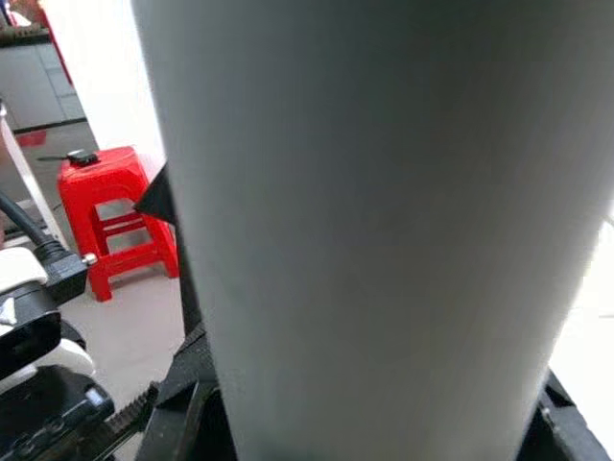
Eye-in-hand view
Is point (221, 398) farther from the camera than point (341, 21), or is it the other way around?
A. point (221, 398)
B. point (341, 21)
A. point (221, 398)
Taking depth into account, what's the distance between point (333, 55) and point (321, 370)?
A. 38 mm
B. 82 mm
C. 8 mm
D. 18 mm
A. 38 mm
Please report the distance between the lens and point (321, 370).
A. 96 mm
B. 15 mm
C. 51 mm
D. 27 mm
C. 51 mm
